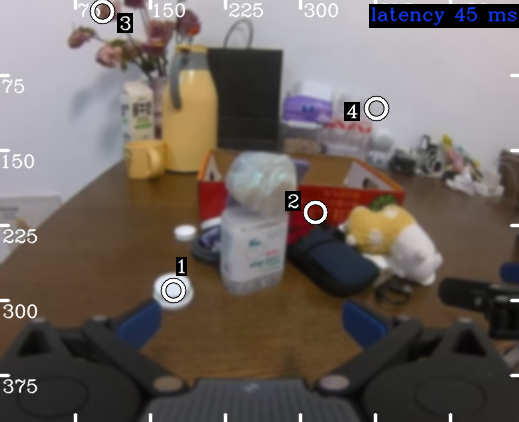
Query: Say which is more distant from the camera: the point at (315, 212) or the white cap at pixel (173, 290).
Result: point at (315, 212)
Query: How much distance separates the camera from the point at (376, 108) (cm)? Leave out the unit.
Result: 87.1
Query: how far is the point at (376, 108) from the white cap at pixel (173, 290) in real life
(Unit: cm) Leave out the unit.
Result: 89.0
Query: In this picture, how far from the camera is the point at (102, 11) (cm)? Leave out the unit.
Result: 51.7
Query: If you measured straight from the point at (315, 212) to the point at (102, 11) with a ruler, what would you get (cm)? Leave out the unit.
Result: 72.2
